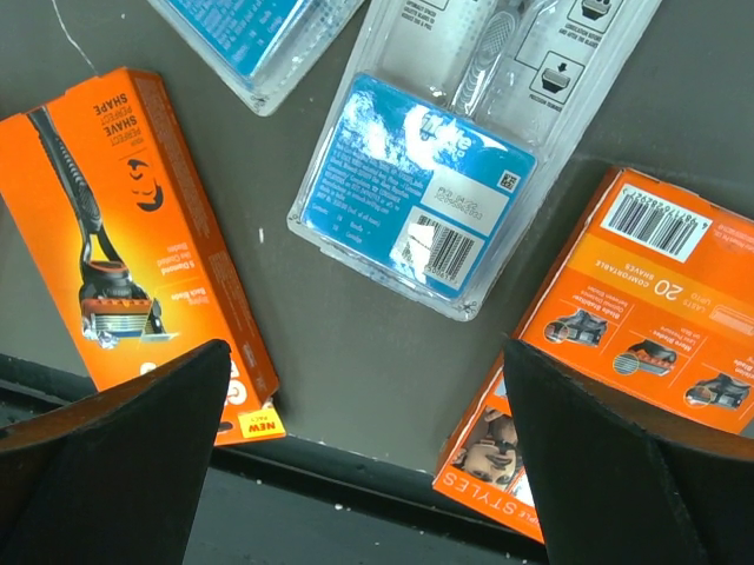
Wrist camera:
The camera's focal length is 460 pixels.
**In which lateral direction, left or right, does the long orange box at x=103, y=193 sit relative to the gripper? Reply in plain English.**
Left, judging by the image.

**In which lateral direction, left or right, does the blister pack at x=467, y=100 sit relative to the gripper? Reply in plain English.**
Right, judging by the image.

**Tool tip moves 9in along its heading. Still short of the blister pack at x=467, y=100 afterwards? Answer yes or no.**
no

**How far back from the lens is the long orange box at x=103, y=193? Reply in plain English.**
Around 8.9in.

